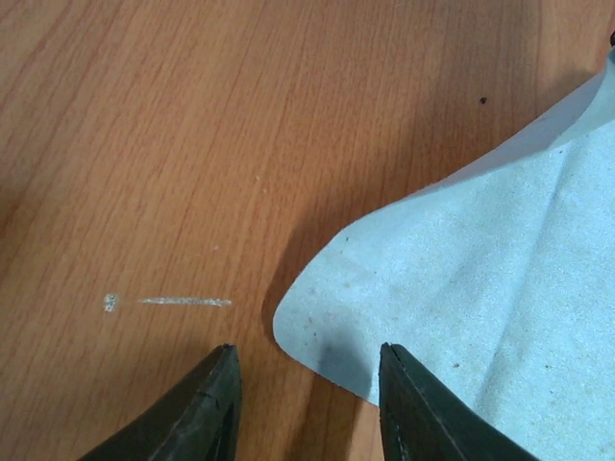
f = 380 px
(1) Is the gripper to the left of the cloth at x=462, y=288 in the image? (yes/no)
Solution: Yes
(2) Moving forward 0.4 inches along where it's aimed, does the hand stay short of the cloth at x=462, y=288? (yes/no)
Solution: Yes
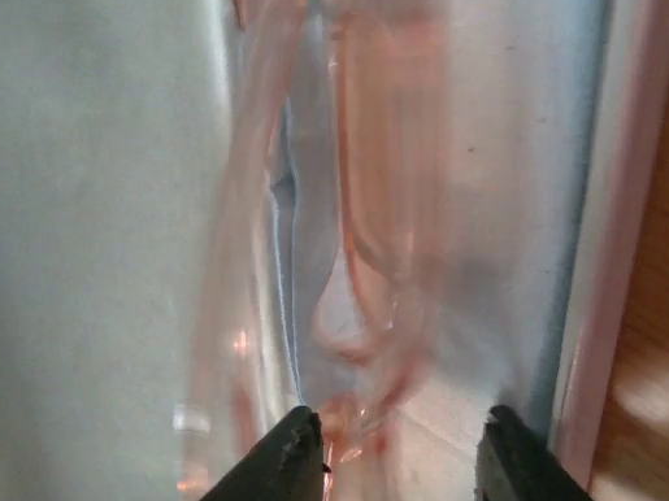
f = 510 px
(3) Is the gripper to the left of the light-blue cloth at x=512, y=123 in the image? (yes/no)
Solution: Yes
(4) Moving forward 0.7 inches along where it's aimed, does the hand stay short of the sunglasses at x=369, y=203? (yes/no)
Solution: Yes
